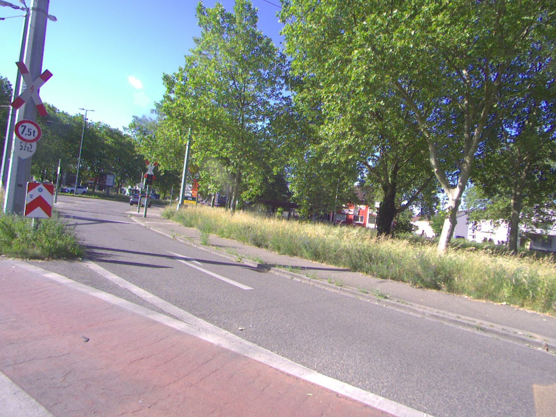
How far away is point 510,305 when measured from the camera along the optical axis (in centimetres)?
759

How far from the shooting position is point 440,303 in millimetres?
7375

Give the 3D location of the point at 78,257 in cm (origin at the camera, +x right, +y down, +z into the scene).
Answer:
(-453, 107, 806)

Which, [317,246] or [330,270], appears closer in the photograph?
[330,270]

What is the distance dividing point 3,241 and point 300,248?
8.35 metres

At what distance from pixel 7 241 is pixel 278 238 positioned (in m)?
8.03

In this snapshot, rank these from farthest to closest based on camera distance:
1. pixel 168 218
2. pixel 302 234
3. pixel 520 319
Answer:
1. pixel 168 218
2. pixel 302 234
3. pixel 520 319

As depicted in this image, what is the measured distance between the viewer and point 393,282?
30.3 ft

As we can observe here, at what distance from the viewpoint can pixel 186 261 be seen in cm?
965

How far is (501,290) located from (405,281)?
2303 millimetres

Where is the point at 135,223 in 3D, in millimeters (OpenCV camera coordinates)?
(-8362, 884, 20650)

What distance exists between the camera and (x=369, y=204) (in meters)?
55.5

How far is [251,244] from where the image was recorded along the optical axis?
574 inches

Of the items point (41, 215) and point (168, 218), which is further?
point (168, 218)

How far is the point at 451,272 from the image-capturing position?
9.36 metres

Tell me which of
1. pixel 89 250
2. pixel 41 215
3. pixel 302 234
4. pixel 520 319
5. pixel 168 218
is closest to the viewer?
pixel 520 319

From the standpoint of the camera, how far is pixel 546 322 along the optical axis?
6.50 m

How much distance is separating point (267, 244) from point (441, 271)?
660cm

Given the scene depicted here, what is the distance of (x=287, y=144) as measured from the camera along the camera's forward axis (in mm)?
27212

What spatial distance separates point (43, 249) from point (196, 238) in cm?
778

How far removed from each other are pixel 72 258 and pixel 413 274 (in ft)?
27.9

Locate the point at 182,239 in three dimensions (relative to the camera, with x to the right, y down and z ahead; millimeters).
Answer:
(-4028, 1279, 14798)

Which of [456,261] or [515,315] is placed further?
[456,261]
